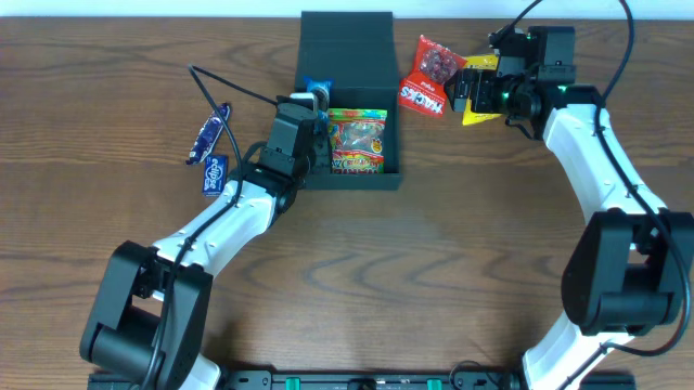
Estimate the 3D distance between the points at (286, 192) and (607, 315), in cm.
38.9
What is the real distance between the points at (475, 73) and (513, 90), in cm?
7.1
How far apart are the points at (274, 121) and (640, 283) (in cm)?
45.4
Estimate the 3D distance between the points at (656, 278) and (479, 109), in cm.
37.2
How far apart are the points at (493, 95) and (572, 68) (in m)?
0.13
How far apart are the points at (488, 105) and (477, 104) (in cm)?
2.1
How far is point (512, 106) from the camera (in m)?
0.73
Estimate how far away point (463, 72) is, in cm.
76.4
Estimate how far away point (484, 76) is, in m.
0.76
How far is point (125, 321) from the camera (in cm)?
46.0
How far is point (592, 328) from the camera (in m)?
0.49
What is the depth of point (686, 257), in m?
0.46
